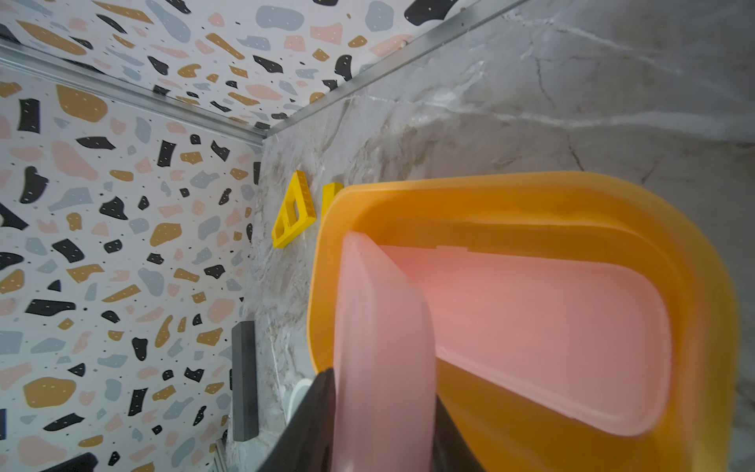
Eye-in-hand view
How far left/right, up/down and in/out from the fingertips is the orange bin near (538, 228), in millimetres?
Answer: Relative to the jaws and in their own frame, the orange bin is 102 millimeters to the right, 18 millimeters up and 86 millimeters forward.
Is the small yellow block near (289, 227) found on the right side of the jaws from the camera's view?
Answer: No
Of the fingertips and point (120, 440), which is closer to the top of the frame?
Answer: The fingertips are closer to the top edge than point (120, 440).
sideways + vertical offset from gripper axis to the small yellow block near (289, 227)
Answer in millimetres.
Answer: The alignment correction needed for the small yellow block near (289, 227) in the gripper frame is 137 millimeters to the left and 95 millimeters down.
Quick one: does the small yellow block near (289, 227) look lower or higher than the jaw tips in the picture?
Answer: In the picture, the small yellow block near (289, 227) appears higher than the jaw tips.
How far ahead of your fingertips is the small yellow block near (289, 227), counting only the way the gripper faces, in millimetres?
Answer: Along the tool axis, the small yellow block near (289, 227) sits beyond the tool tip by 326 millimeters.
